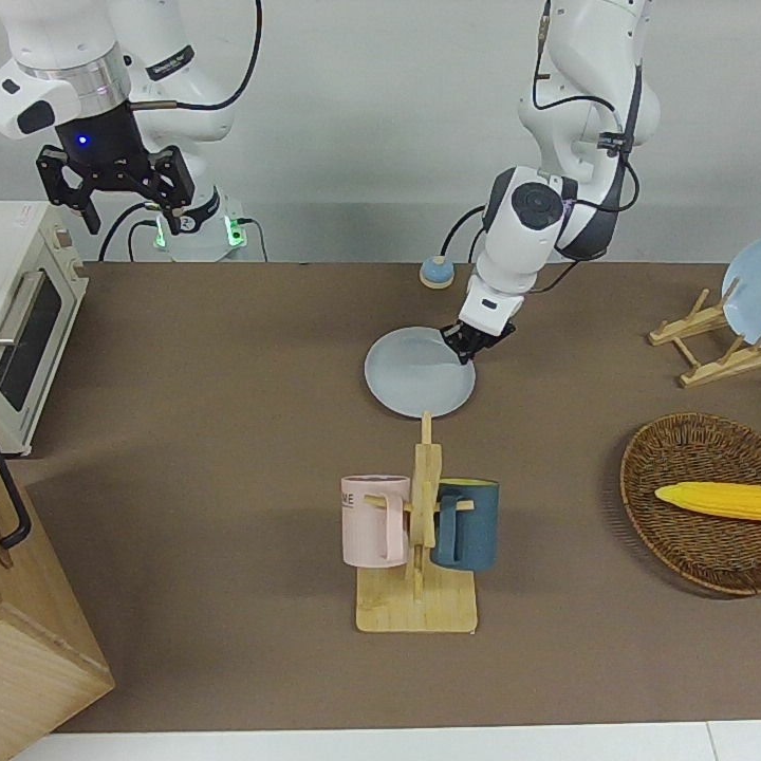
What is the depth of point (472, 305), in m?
0.91
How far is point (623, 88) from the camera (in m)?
0.85
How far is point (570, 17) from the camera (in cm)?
82.6
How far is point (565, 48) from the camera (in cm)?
84.1
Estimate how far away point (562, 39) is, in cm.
84.0
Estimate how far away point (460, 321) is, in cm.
102.1
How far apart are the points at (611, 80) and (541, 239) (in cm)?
23.2
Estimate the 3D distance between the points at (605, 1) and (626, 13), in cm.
3.2
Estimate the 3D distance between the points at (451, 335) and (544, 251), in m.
0.23
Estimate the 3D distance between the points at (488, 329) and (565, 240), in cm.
16.6
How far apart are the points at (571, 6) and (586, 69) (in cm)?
7.7
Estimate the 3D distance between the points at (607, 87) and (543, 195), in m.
0.17
